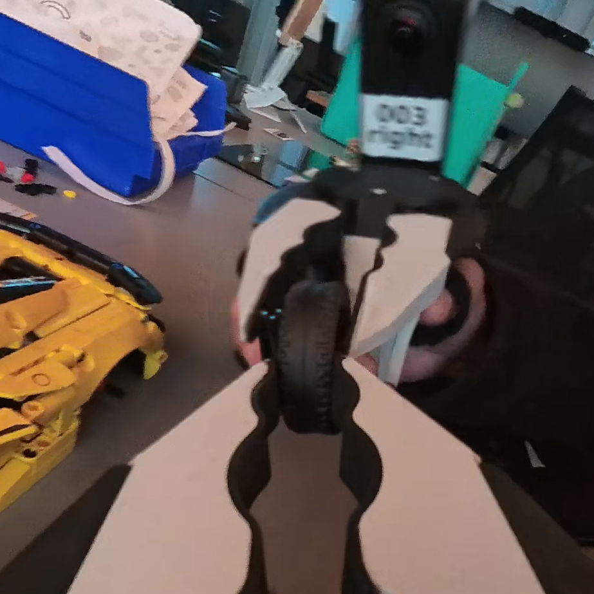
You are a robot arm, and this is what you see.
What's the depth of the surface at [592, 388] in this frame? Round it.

approximately 30 centimetres

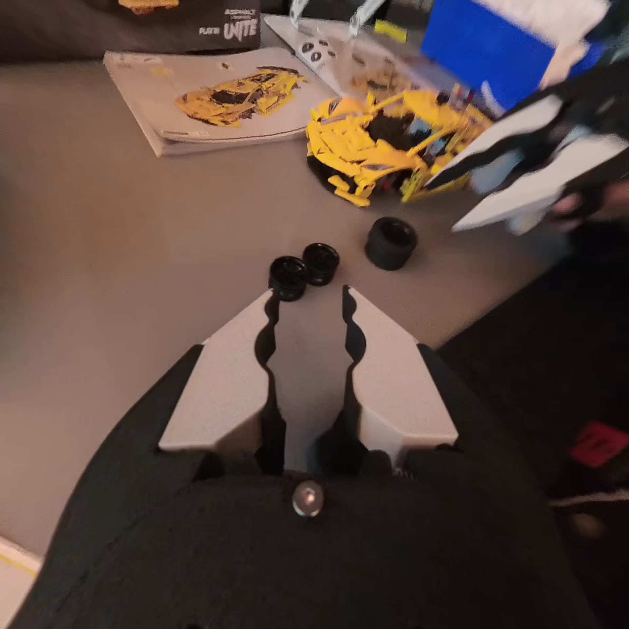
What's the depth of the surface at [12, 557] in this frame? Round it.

approximately 12 centimetres

